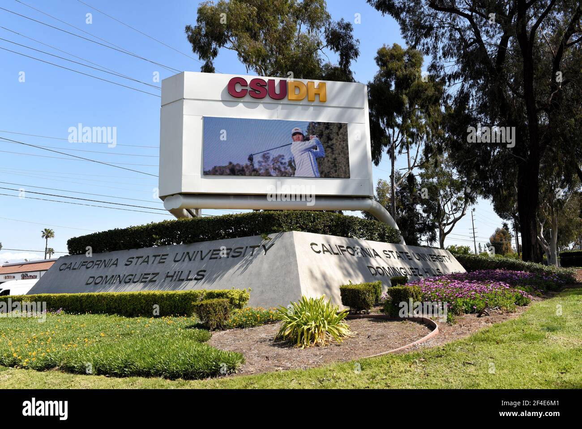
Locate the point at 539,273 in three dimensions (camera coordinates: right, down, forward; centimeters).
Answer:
(1148, 271, 1920)

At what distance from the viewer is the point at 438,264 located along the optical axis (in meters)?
22.7

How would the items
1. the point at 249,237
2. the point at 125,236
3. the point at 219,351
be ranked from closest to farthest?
the point at 219,351 < the point at 249,237 < the point at 125,236

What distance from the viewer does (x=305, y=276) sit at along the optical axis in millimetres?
14484

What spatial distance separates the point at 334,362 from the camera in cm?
732

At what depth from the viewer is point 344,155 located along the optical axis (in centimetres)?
2073

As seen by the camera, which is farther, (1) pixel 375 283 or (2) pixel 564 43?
(2) pixel 564 43

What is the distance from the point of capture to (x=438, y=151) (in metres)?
30.7

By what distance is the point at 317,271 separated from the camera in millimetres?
15000

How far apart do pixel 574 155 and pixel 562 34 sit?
694cm

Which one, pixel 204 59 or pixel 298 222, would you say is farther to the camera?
pixel 204 59

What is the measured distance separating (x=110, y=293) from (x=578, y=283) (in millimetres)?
20438

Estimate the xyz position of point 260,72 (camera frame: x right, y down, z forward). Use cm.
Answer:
(-222, -1025, 3014)

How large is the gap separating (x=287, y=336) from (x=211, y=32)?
25405 mm

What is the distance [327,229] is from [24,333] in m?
11.1

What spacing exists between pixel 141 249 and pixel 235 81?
30.1ft

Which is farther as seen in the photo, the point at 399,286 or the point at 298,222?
the point at 298,222

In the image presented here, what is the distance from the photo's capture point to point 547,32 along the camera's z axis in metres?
24.7

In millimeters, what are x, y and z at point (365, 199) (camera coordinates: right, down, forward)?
(3769, -751, 21156)

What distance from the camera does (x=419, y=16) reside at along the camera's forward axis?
26719mm

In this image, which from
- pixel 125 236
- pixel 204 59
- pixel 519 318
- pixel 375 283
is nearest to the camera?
pixel 519 318

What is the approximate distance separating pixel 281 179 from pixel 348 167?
138 inches

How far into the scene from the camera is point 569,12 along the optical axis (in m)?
23.2
